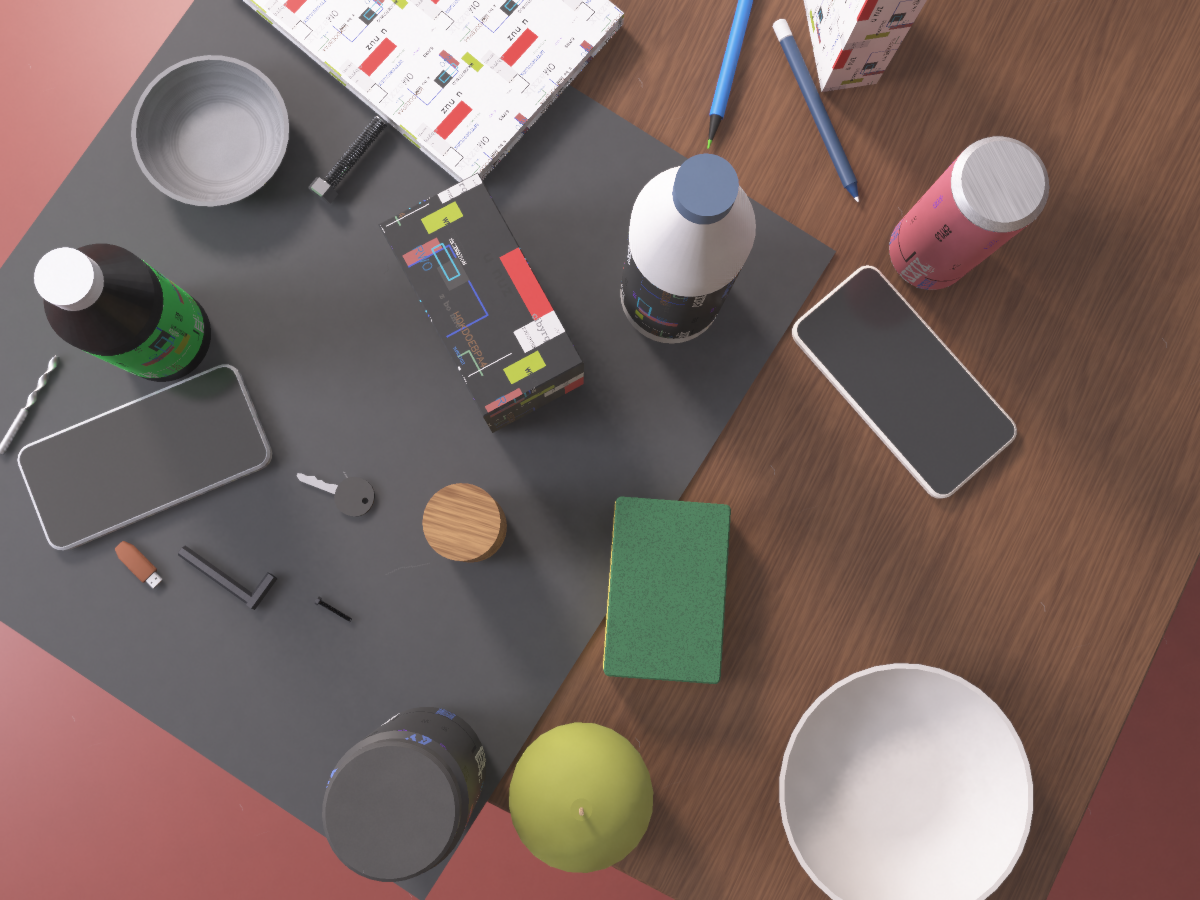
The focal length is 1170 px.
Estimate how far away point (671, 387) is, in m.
0.741
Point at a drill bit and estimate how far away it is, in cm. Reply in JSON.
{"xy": [25, 410], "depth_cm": 72.7}
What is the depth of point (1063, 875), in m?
1.360
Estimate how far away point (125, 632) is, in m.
0.718
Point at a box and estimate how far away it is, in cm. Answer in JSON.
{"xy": [485, 302], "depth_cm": 66.9}
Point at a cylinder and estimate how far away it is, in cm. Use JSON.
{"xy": [464, 523], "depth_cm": 66.8}
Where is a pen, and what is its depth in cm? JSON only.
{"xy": [816, 107], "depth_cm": 75.6}
